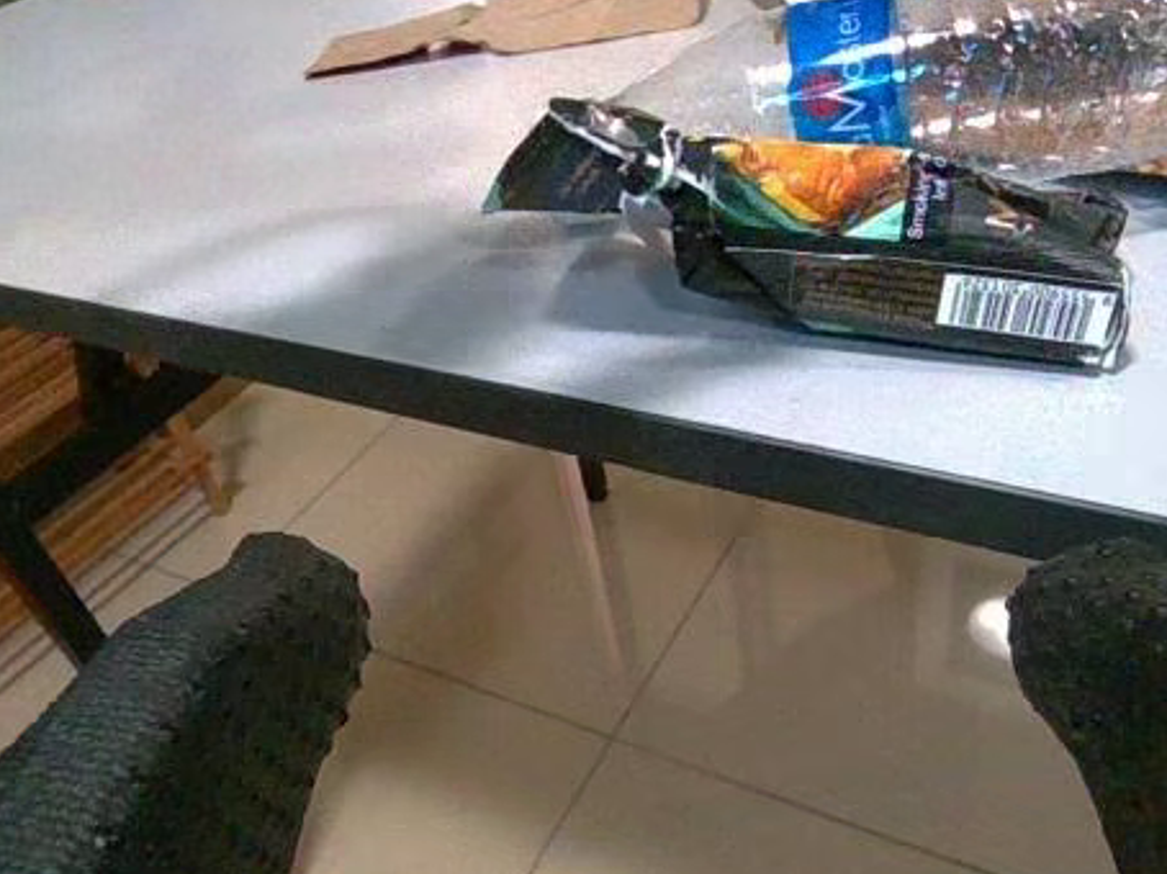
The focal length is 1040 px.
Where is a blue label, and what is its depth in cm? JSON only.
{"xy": [846, 91], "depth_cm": 23.0}
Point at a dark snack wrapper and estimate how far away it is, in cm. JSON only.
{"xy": [870, 240], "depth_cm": 19.5}
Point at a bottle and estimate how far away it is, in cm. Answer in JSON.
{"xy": [1070, 52], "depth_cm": 21.8}
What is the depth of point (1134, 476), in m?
0.176
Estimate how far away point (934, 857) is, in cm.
82.7
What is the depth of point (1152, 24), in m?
0.214
